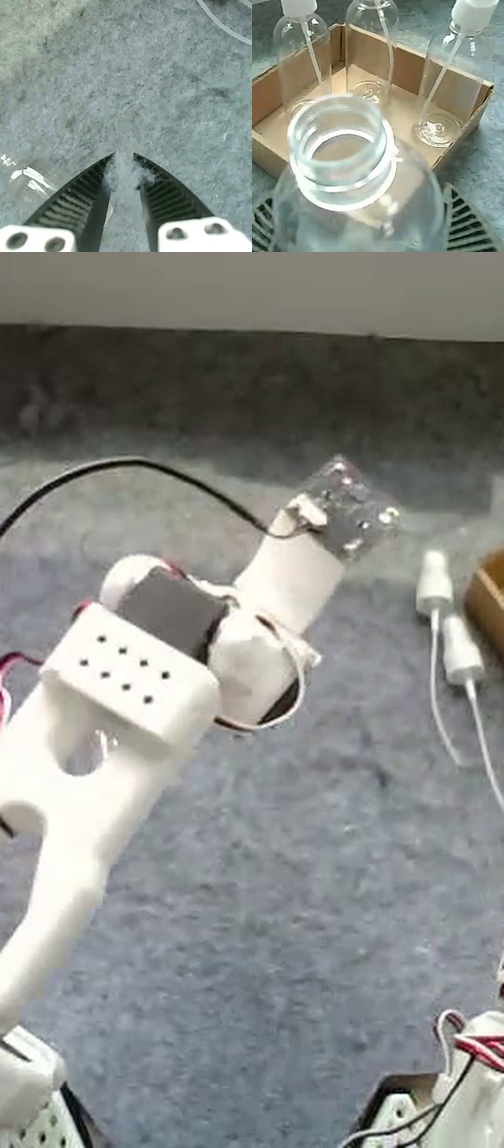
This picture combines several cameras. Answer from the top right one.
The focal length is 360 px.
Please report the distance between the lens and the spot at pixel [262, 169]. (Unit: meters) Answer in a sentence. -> Along the camera's viewing axis, the spot at pixel [262, 169] is 0.273m out.
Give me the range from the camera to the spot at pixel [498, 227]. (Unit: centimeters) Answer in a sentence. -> Relative to the camera, the spot at pixel [498, 227] sits at a depth of 25.4cm.
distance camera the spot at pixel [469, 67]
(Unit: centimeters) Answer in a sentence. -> The camera sees the spot at pixel [469, 67] at a depth of 23.6cm.
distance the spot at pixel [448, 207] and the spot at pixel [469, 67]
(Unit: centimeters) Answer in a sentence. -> The distance separating the spot at pixel [448, 207] and the spot at pixel [469, 67] is roughly 14.5cm.
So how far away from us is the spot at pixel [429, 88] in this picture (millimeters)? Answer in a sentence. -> The spot at pixel [429, 88] has a depth from the camera of 262mm.
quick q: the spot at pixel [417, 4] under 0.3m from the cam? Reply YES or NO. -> NO.
